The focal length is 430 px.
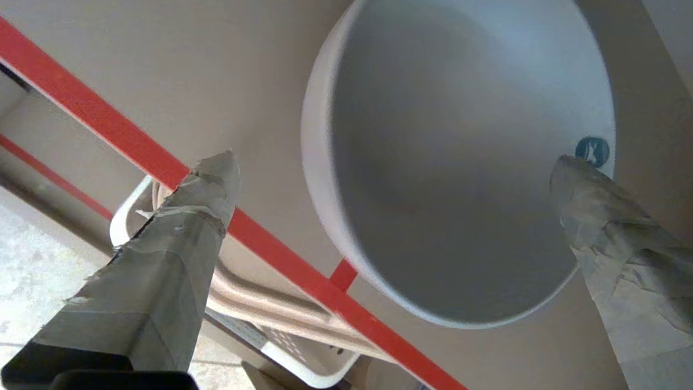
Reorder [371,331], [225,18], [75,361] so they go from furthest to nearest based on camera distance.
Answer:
[371,331] → [225,18] → [75,361]

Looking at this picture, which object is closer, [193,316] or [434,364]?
[193,316]

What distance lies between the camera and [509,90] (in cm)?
16.3

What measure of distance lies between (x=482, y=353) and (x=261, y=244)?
129 mm

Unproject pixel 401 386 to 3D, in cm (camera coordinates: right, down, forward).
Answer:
(6.1, 21.1, 46.2)

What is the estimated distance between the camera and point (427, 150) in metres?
0.166

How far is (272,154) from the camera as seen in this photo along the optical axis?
15.5 cm

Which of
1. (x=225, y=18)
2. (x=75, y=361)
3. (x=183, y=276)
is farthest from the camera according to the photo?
(x=225, y=18)

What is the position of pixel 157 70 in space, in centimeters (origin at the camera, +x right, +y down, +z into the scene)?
(-6.1, -4.0, 13.7)

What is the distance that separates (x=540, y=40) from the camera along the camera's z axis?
0.504 ft

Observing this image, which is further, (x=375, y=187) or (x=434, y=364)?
(x=434, y=364)

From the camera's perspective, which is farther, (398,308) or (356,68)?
(398,308)

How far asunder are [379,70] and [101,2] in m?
0.090

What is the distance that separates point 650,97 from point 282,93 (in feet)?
0.808

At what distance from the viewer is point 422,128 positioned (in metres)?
0.165

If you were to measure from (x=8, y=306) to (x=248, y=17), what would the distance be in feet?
1.905

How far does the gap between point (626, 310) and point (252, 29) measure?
0.138 m

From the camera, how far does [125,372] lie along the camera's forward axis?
67 millimetres

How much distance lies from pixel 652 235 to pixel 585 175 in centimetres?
2.6

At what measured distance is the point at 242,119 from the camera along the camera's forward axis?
0.149 metres

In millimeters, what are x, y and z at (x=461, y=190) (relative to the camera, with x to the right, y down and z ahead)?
(45, -2, 163)

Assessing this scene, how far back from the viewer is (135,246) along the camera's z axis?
92 millimetres

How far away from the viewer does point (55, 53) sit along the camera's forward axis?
0.417 ft
